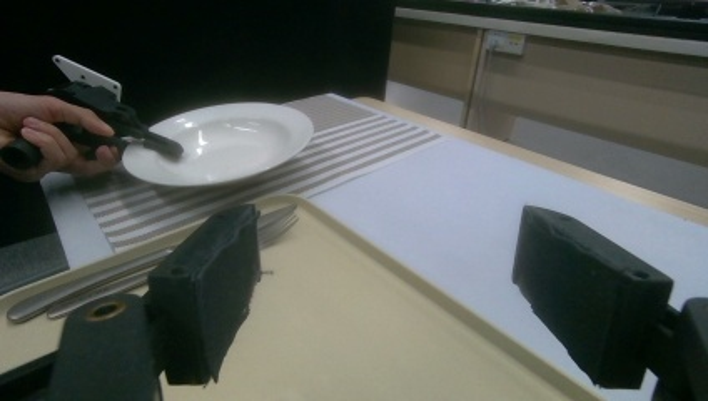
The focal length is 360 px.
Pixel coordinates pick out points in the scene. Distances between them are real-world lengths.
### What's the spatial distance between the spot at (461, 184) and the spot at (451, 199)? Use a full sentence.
The spot at (451, 199) lies at a distance from the spot at (461, 184) of about 0.041 m.

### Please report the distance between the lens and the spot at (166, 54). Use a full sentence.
The distance between the camera and the spot at (166, 54) comes out to 0.728 m.

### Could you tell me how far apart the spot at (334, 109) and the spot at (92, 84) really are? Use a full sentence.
The distance of the spot at (334, 109) from the spot at (92, 84) is about 0.362 m.

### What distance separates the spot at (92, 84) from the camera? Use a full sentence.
The distance between the lens and the spot at (92, 84) is 0.426 m.

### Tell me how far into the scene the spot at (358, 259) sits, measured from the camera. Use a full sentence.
The camera sees the spot at (358, 259) at a depth of 0.310 m.

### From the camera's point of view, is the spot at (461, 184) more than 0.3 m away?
Yes

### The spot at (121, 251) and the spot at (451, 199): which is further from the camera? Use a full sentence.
In terms of distance to the camera, between the spot at (121, 251) and the spot at (451, 199) the larger belongs to the spot at (451, 199).

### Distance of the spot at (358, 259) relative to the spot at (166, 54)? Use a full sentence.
The spot at (166, 54) and the spot at (358, 259) are 0.663 m apart.

